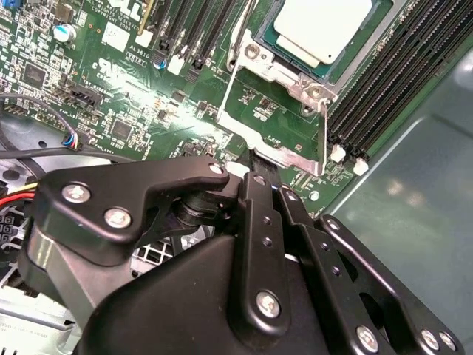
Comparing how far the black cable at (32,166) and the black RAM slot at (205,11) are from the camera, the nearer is the black RAM slot.
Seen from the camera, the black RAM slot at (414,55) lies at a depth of 17.4 centimeters.
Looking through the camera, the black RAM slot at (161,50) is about 15.6 centimeters away.
